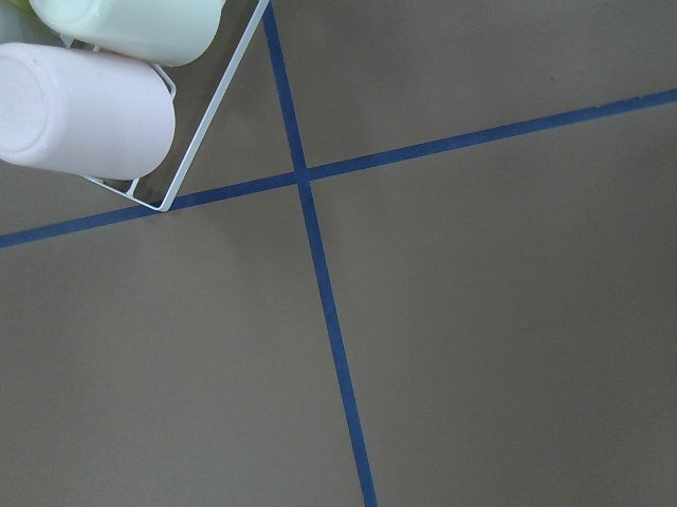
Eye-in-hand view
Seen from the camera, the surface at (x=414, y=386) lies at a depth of 385 mm.
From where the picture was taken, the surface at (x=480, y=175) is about 384 mm away.
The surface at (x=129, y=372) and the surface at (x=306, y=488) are 169 mm apart.
